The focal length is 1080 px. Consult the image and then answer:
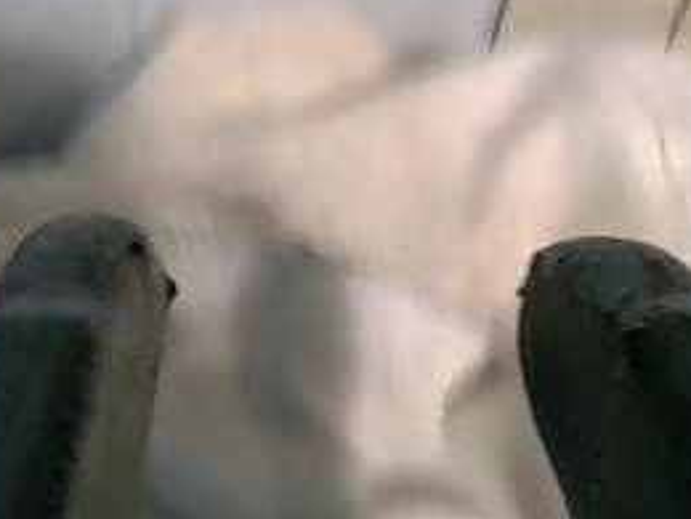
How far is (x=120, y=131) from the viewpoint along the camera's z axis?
0.777 feet

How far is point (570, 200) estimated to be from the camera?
0.247m

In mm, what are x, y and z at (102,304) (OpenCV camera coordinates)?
(-18, 3, 80)

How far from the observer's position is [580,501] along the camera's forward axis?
0.089 metres

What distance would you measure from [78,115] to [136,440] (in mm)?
166

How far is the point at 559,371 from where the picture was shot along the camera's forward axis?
94 mm

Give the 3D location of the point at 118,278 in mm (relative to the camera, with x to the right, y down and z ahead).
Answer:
(-18, 1, 85)

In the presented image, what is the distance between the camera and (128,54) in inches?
9.35

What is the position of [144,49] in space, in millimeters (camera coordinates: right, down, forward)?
(-46, -48, 240)

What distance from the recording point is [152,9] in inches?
9.22

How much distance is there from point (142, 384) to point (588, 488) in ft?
0.120

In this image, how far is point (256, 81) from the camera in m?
0.261

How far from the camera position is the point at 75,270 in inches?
3.33

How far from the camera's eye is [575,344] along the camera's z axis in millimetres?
91
